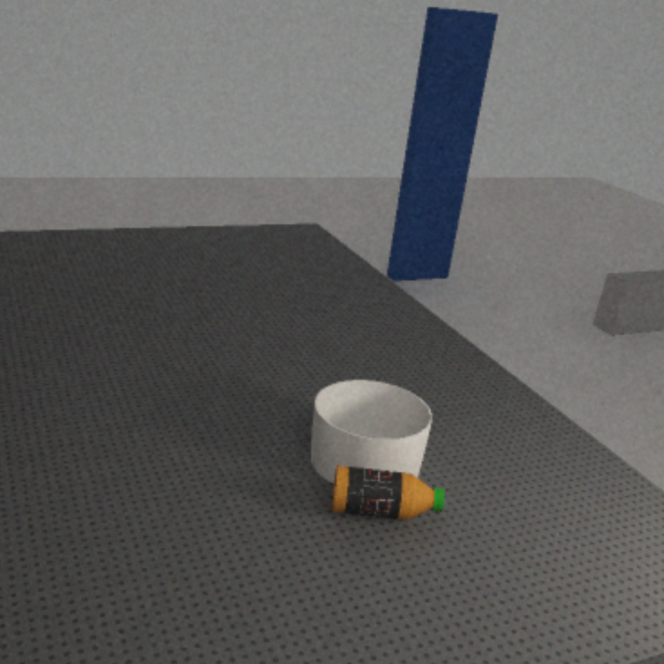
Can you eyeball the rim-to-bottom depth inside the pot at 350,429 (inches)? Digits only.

3.4

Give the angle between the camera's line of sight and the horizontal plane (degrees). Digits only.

24

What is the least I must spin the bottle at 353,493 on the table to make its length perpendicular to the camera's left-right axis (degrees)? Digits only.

88

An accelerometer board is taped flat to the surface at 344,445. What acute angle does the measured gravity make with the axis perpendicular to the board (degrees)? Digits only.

89

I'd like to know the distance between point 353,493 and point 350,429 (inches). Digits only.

8.9

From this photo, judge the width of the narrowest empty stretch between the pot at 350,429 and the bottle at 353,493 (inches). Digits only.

0.3

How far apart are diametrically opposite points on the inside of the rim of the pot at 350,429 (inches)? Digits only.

6.4

